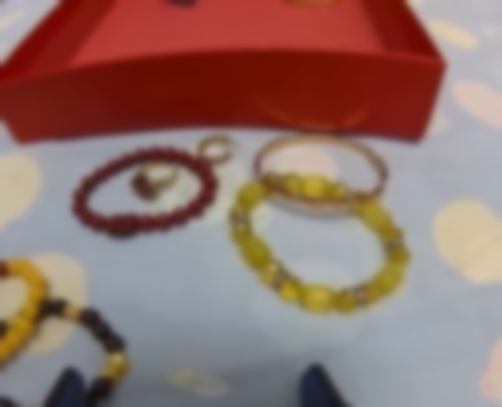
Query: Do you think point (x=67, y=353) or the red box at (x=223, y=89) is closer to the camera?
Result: point (x=67, y=353)
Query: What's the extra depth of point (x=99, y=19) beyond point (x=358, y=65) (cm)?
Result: 14.7 centimeters
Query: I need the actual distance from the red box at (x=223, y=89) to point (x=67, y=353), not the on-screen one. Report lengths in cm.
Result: 13.6 centimeters
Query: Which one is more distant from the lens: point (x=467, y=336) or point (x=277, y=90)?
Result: point (x=277, y=90)
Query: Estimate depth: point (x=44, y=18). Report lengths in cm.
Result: 22.7 centimeters
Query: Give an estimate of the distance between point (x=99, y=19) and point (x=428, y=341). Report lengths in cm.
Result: 34.9 centimeters
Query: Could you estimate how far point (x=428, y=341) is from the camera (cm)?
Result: 12.9 centimeters
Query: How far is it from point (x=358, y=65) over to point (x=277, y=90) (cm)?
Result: 3.9 centimeters
